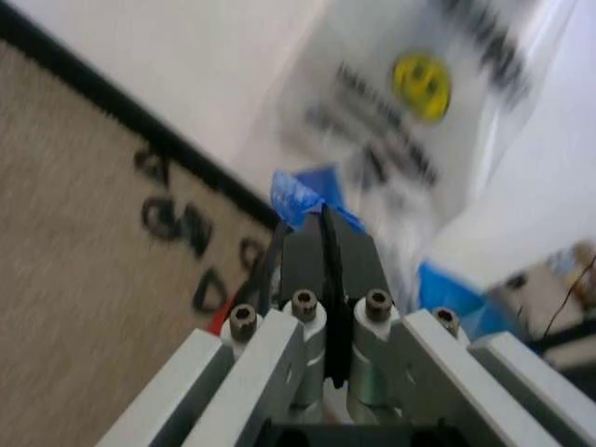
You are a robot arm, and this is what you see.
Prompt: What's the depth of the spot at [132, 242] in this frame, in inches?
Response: 18 in, roughly.

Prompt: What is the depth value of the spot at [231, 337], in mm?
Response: Depth: 86 mm.

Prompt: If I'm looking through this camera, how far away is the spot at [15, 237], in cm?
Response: Roughly 36 cm.

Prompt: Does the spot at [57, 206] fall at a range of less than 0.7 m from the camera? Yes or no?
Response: yes

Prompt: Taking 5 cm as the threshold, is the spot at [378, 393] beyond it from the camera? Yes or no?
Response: yes

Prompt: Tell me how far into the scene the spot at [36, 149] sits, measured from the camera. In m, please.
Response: Somewhere near 0.41 m.

